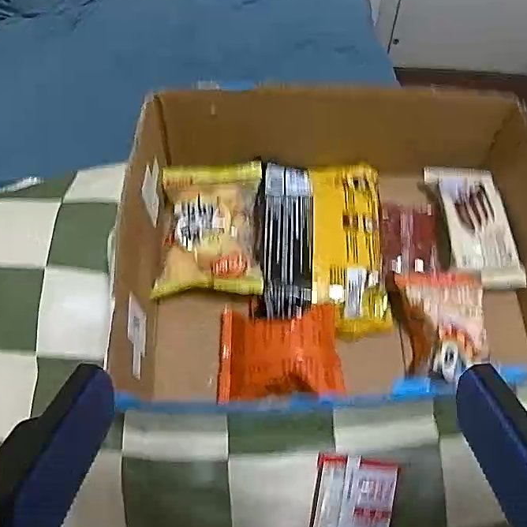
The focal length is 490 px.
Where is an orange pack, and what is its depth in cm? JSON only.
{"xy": [279, 357], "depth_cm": 32.7}
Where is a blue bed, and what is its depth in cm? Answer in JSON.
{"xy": [137, 46], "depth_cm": 118.6}
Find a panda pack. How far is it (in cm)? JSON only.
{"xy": [441, 322], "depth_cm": 35.7}
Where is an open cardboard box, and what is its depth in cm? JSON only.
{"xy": [133, 251], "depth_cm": 33.4}
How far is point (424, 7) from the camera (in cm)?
175.5
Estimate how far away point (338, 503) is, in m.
0.31
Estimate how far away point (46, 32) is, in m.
1.21
